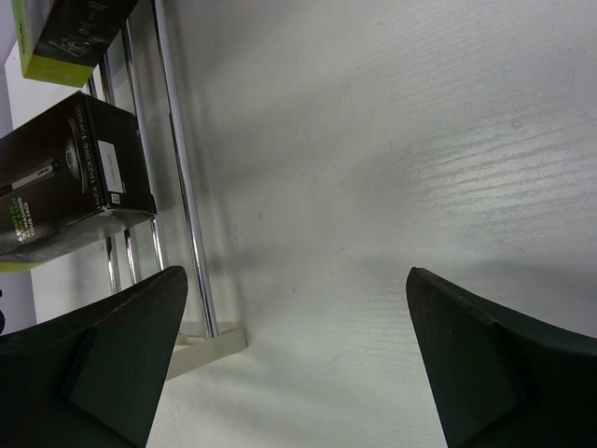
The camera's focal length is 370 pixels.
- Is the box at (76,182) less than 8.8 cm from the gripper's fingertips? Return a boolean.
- False
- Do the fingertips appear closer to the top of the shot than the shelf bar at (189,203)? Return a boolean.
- False
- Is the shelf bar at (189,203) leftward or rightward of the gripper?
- Left
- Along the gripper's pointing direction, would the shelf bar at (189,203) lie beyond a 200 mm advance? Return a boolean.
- False
